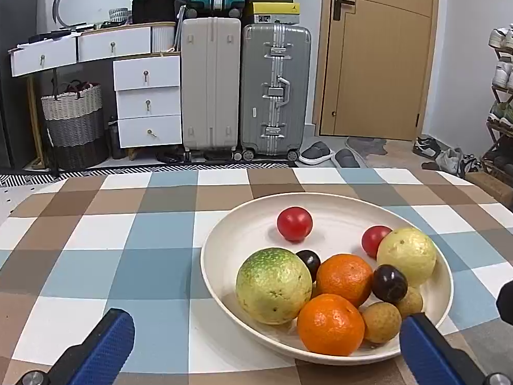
Can you estimate how wide the green guava @ [272, 285] actually is? No need to be exact. I'd say 0.05 m.
which one closer to camera, the cream bowl or the yellow guava @ [407, 255]? The yellow guava is the nearer one.
